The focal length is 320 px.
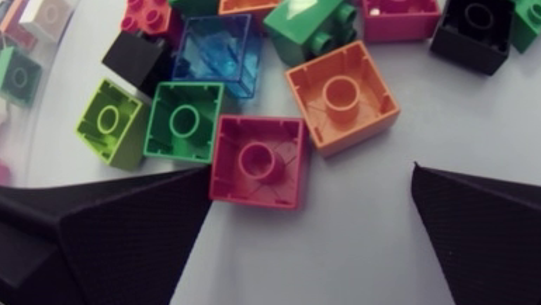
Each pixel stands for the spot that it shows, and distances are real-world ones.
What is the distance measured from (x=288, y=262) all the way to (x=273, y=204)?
3.2 cm

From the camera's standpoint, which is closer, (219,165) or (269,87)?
(219,165)

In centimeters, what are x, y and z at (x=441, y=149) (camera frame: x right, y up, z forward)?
(6.9, -0.1, 11.6)

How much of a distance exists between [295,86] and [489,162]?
87 millimetres

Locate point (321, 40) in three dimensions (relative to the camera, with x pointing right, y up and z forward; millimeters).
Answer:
(18, 40, 107)

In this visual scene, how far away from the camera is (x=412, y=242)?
11.3 centimetres

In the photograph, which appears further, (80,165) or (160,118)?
(80,165)

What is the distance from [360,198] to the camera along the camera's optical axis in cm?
12.1

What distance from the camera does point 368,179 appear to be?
122 mm

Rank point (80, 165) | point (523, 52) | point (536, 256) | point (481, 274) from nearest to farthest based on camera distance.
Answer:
point (536, 256)
point (481, 274)
point (523, 52)
point (80, 165)

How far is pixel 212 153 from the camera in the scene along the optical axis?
11.6 cm

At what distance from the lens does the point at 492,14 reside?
0.343 feet

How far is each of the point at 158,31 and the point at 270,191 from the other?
0.301 ft

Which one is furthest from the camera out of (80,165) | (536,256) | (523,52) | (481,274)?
(80,165)

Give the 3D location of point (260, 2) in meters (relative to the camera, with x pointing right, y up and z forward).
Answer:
(-0.006, 0.065, 0.128)

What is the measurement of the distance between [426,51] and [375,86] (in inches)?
1.56

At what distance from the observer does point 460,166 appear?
0.370 feet

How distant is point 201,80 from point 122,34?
0.046 m

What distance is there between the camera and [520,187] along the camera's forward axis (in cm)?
6.0

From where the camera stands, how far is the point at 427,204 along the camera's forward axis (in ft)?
0.335

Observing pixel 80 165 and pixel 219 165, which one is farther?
pixel 80 165

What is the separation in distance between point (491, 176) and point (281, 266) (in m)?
0.093

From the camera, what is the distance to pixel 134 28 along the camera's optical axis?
142mm
